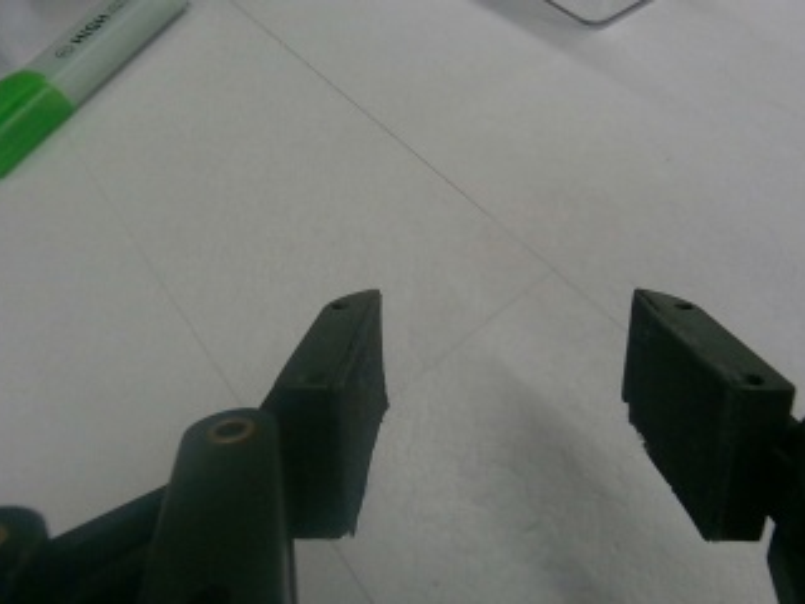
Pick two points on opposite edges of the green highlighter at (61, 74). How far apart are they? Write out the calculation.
Real size ≈ 2.4 cm
Edges: (42, 53), (84, 99)
Size in the image = sqrt((84 - 42)^2 + (99 - 53)^2) = 62 px
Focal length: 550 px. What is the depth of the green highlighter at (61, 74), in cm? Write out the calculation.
Distance from the camera = focal length * real size / size in the image = 550 * 2.4 / 62 = 21.3 cm
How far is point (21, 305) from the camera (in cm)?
17.0
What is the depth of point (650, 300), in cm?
9.4
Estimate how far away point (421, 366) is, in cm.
15.1
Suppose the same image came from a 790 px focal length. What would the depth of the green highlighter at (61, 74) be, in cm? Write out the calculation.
Distance from the camera = focal length * real size / size in the image = 790 * 2.4 / 62 = 30.6 cm
